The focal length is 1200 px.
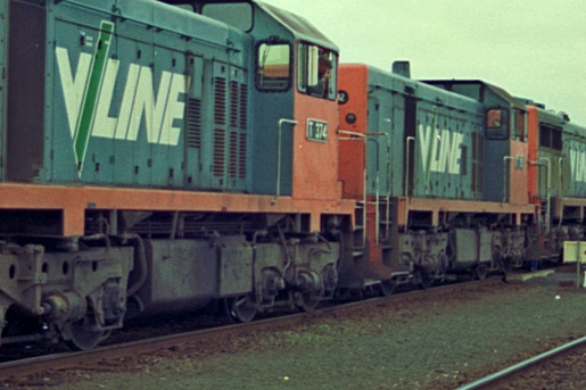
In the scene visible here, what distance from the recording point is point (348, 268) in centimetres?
1768

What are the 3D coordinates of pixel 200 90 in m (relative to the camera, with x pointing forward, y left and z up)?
(13.06, 1.01, 1.14)

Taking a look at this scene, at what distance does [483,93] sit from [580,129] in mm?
7464

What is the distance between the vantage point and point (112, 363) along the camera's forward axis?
34.6 ft

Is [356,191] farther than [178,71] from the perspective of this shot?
Yes

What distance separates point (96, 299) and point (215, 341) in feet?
6.54

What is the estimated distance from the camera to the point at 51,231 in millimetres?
10137

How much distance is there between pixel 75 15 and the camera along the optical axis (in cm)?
1071

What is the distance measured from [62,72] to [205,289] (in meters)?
3.42

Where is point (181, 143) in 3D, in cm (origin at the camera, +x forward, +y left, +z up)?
(1262, 118, 54)

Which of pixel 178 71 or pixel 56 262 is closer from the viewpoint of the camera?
pixel 56 262

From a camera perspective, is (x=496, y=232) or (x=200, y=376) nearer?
(x=200, y=376)

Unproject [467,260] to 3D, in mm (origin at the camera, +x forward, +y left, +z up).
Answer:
(22191, -3161, -1200)

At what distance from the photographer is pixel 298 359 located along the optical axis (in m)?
11.3

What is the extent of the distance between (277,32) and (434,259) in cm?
732

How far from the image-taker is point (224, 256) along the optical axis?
13209mm

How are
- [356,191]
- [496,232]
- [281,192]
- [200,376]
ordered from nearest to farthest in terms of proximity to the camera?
[200,376]
[281,192]
[356,191]
[496,232]

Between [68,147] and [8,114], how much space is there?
0.85 meters

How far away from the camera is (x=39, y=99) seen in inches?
401

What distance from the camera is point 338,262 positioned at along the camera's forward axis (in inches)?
670

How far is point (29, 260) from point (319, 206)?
6238 mm

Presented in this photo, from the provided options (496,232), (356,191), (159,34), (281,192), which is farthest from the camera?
(496,232)

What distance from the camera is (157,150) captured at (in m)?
12.1
